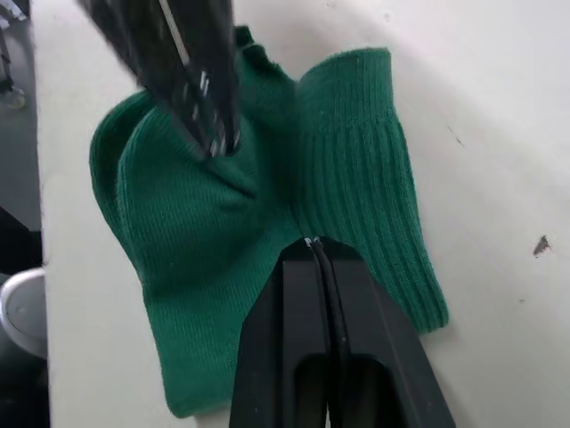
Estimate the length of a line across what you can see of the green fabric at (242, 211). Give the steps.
Real span ≈ 9.0 cm
Edges: (126, 252), (407, 154)
Span in the image = √((407 - 126)² + (252 - 154)²) = 298 px
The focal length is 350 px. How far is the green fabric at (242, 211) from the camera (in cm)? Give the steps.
Depth = focal length · real span / span in the image = 350 · 9.0 / 298 = 10.6 cm
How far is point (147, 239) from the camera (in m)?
0.09
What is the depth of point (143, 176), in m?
0.09
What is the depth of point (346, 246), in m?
0.08
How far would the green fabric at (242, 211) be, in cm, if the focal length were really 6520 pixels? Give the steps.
Depth = focal length · real span / span in the image = 6520 · 9.0 / 298 = 196.9 cm
